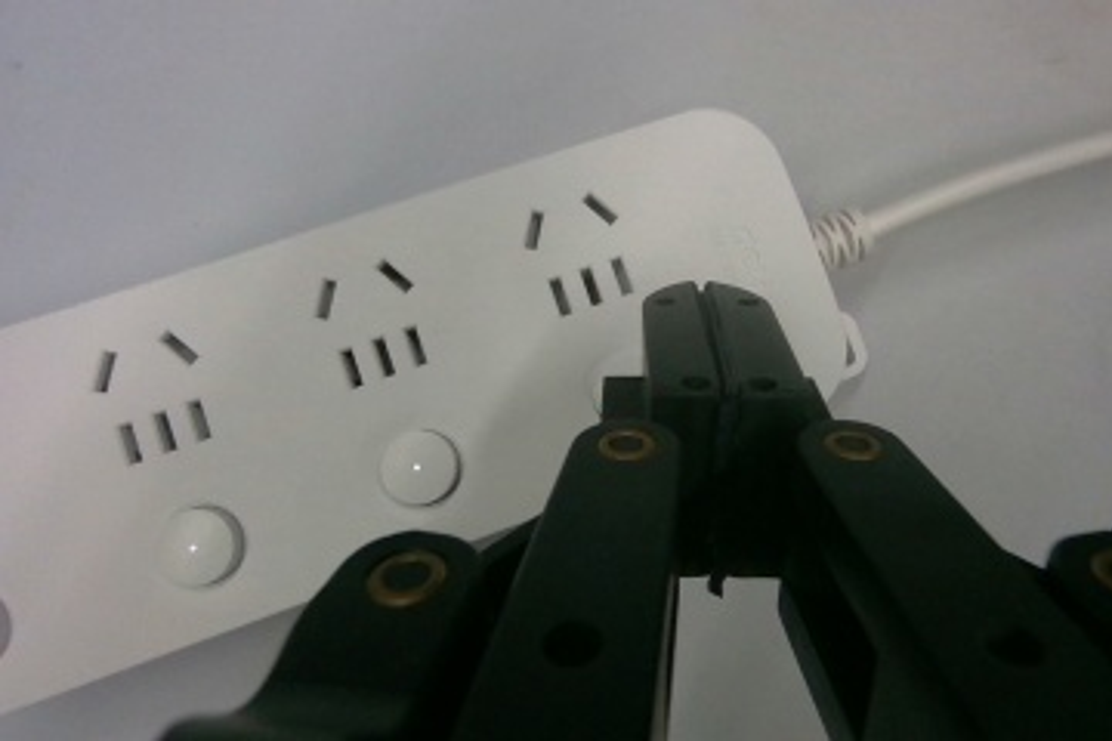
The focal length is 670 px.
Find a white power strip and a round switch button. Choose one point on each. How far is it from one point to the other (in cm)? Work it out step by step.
White power strip: at (325, 393), depth ~ 12.8 cm
Round switch button: at (421, 458), depth ~ 12.7 cm
Gap across the image ~ 2.2 cm
Depth gap = 12.8 - 12.7 = 0.1 cm
Distance = sqrt(gap across the image**2 + depth gap**2) = sqrt(2.2**2 + 0.1**2) = 2.2 cm
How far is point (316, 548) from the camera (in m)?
0.125
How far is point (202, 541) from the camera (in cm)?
12.2
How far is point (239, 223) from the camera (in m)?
0.159
